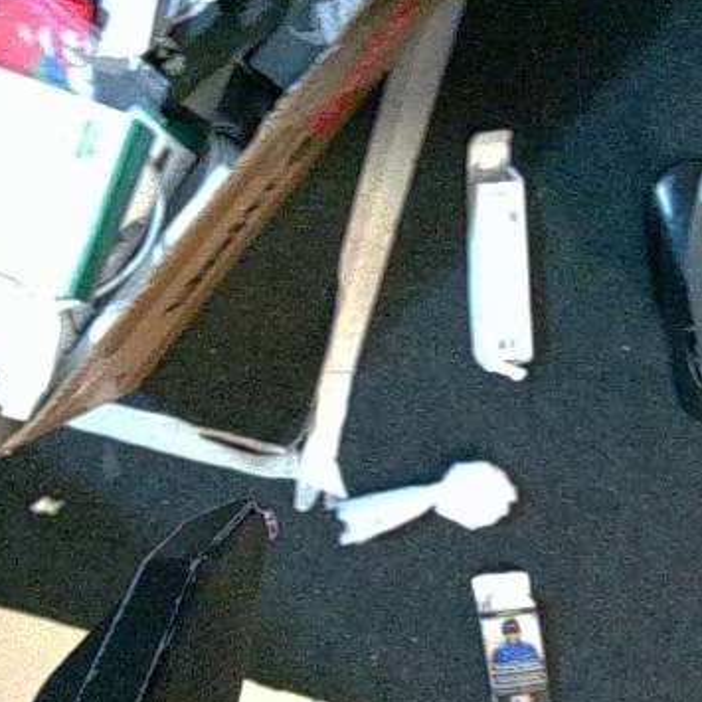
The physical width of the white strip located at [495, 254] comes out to 0.044 metres.
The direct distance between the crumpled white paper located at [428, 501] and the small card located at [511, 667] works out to 0.158 metres.
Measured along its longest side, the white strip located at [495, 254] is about 0.174 metres.
